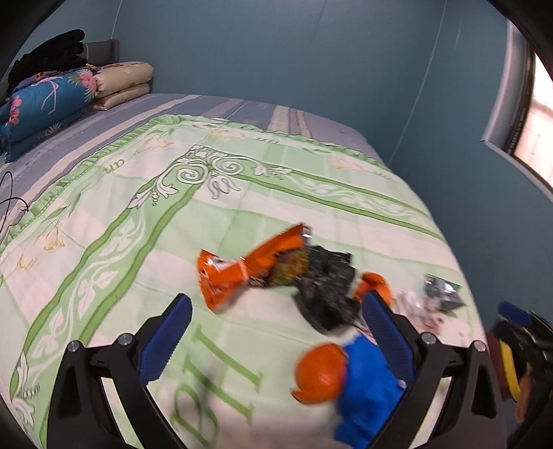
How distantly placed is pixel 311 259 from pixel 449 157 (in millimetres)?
1108

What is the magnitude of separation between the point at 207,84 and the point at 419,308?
1.763 meters

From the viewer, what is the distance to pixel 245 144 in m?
0.519

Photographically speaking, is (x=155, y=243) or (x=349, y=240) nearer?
(x=155, y=243)

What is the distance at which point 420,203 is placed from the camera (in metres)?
0.495

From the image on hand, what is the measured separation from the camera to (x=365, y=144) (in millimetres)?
1025

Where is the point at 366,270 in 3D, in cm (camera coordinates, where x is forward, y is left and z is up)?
(29.5, -13.5, -5.3)

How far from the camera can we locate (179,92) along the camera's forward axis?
1300mm

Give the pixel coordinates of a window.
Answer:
[539,114]

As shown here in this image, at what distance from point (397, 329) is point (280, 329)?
0.509ft

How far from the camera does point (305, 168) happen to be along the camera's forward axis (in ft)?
1.580

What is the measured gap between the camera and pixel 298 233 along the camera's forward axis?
0.700 ft

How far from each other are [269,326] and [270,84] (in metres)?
1.556

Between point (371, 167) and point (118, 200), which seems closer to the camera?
point (118, 200)

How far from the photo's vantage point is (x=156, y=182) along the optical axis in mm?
337

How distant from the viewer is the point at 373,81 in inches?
42.82

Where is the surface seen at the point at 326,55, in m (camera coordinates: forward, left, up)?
(1.028, -0.339, 1.221)

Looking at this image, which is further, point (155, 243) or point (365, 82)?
point (365, 82)
